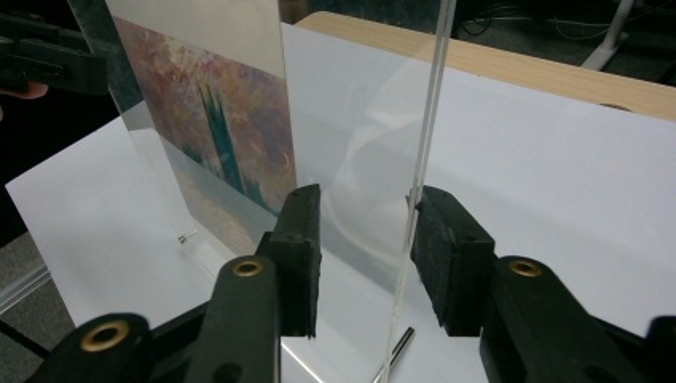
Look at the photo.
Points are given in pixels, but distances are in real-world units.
- range the spot at pixel 134,190 to the spot at pixel 520,153: 42.9 centimeters
- the spot at pixel 324,118 depth: 9.2 centimeters
- Euclidean distance the spot at pixel 606,50 to the spot at pixel 643,297: 154.9 centimeters
- point-to-point distance the spot at pixel 324,118–the spot at pixel 319,91: 0.7 centimeters
- the spot at pixel 643,297/the spot at pixel 134,190 closer to camera: the spot at pixel 643,297
- the spot at pixel 606,50 depth (from camera): 136.5 centimeters
- the spot at pixel 228,276 z distance from camera: 6.7 centimeters
